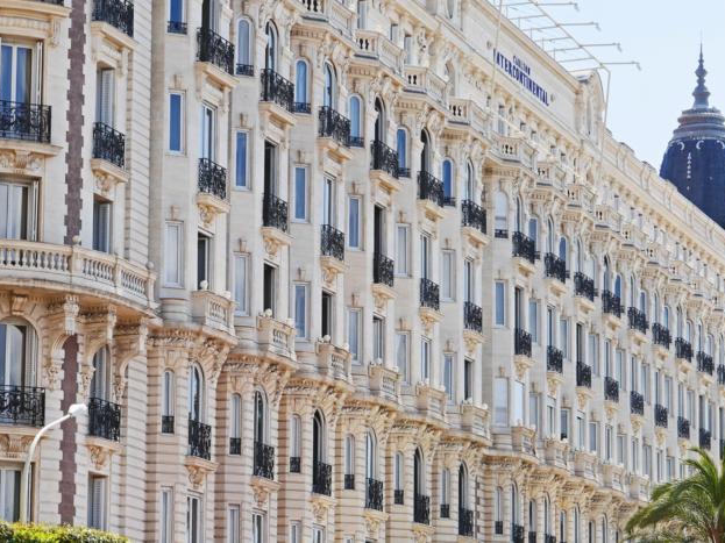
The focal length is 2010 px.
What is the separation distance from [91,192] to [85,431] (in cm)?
637

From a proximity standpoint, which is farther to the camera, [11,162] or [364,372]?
[364,372]

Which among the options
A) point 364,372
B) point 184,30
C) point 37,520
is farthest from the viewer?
point 364,372

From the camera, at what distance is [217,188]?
59502 millimetres

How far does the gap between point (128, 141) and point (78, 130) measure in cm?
325

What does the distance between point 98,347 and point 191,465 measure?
6.29 metres

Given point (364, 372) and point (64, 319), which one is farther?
point (364, 372)

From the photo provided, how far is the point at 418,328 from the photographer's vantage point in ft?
246

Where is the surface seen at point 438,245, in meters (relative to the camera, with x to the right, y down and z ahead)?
(2.91, -0.98, 77.34)

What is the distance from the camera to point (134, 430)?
54894mm

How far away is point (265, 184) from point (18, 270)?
15.2 meters

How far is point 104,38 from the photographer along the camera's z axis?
54420 millimetres

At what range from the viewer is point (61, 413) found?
5104 cm

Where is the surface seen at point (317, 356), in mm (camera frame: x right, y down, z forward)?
(-1481, 2773, 65616)

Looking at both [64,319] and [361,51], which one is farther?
[361,51]

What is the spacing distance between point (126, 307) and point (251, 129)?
454 inches

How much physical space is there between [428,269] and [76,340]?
87.6ft

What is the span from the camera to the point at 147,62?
188 ft

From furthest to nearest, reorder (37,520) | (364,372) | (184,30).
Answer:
(364,372) → (184,30) → (37,520)

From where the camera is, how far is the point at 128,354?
53.8m

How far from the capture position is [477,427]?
260 feet

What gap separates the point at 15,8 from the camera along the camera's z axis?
171ft

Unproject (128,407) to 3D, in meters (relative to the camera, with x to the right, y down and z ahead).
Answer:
(-6.35, 3.70, 54.58)
